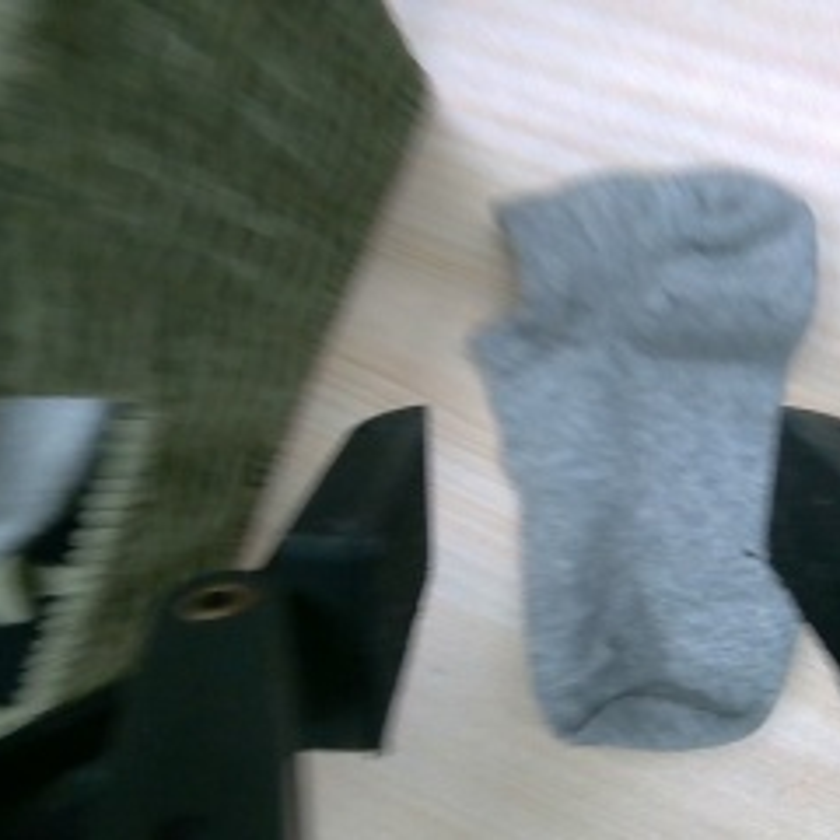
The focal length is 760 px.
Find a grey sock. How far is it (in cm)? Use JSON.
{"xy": [652, 456], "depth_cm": 19.2}
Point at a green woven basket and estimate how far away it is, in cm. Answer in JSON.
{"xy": [145, 211], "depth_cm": 11.1}
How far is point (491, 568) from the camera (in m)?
0.198
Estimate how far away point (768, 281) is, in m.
0.170
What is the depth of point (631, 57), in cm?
18.9
